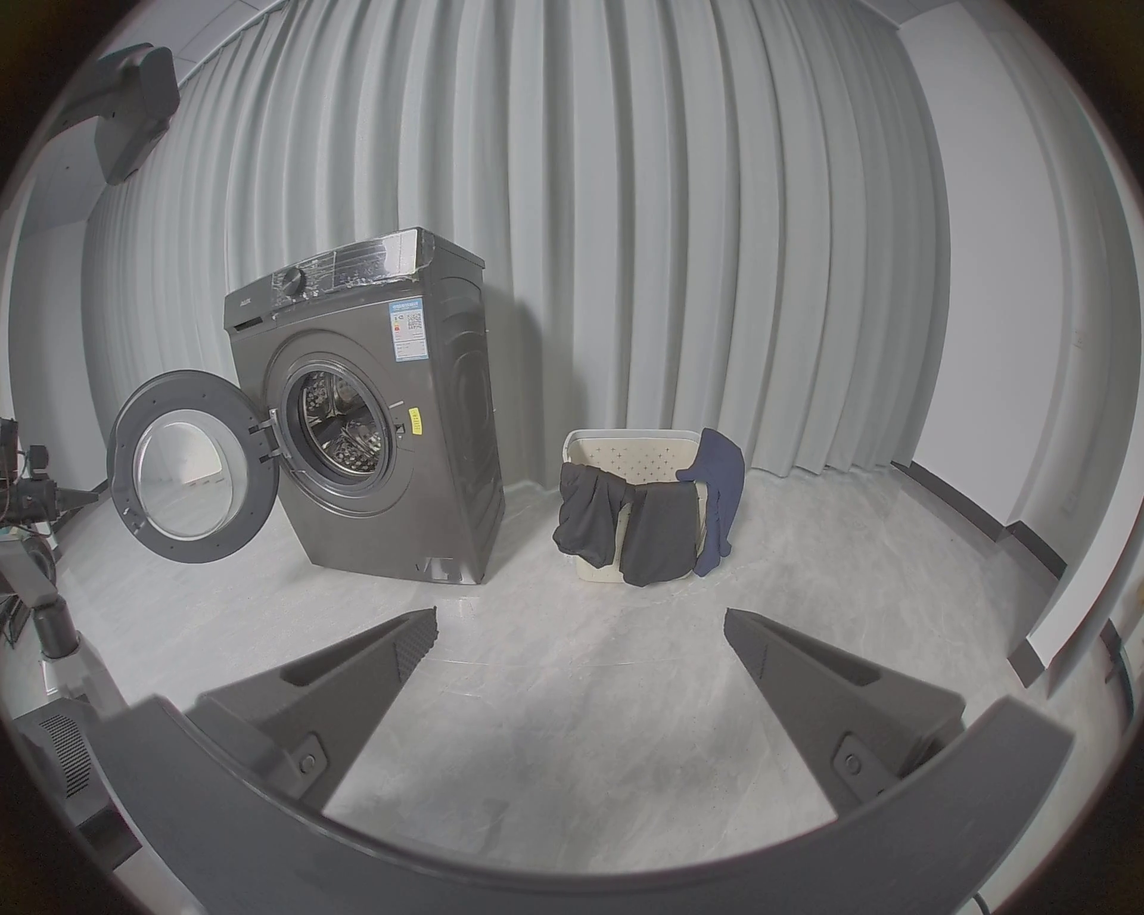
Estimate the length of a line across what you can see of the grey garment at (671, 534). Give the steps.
Real size: about 16.6 cm
Endpoints: (625, 534), (698, 534)
Size in pixels = 698 - 625 = 73 px
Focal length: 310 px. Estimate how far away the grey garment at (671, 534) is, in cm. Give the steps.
Distance from the camera = focal length * real size / size in pixels = 310 * 16.6 / 73 = 70.5 cm
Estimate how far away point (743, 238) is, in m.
0.899
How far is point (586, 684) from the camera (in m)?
0.554
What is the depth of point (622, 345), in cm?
103.7
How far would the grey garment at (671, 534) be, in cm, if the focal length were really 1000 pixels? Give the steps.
Distance from the camera = focal length * real size / size in pixels = 1000 * 16.6 / 73 = 227.4 cm
